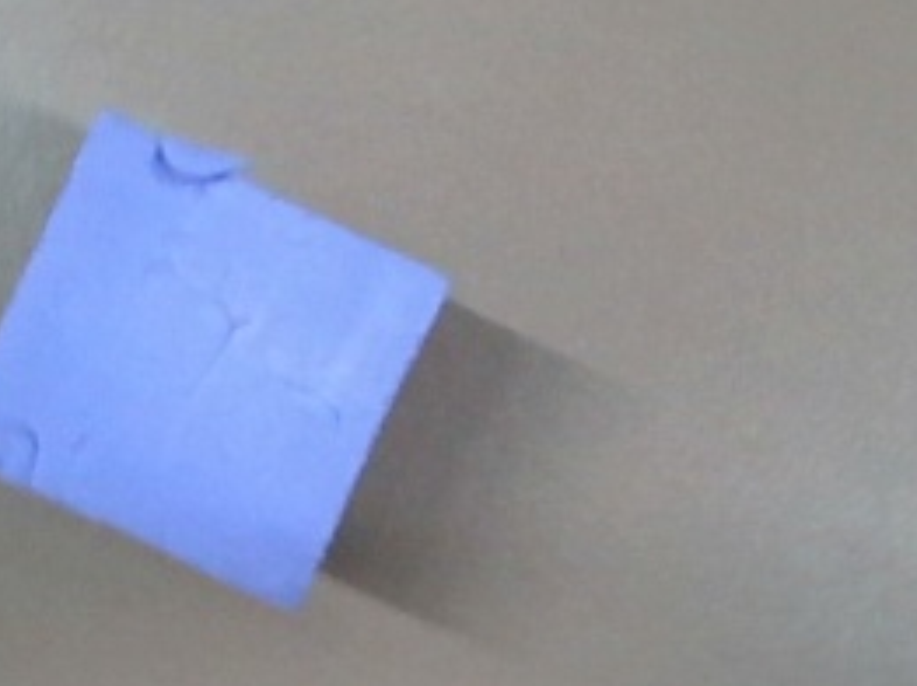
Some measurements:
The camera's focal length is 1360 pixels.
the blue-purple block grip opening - 2.4 inches
